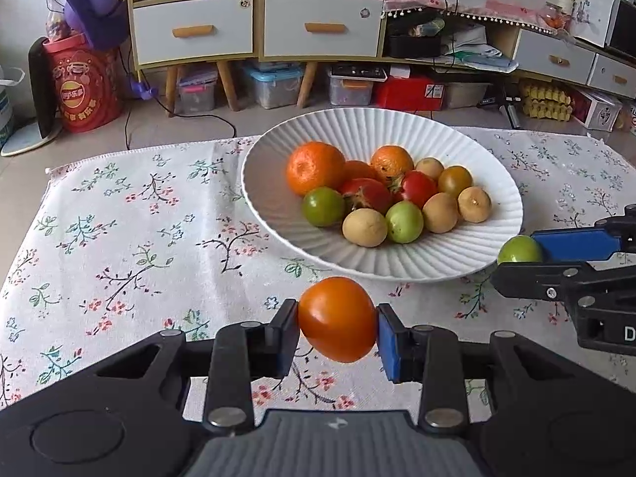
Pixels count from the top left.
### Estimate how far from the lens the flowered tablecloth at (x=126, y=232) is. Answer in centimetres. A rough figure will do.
roughly 25 cm

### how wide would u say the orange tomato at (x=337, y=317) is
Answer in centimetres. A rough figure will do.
roughly 3 cm

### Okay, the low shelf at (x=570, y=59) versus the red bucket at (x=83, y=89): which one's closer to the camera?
the red bucket

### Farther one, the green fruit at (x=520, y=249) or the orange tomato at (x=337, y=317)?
the green fruit

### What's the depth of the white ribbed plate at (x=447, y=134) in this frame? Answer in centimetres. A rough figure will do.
roughly 32 cm

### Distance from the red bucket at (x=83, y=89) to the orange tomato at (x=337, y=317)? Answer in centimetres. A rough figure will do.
roughly 122 cm

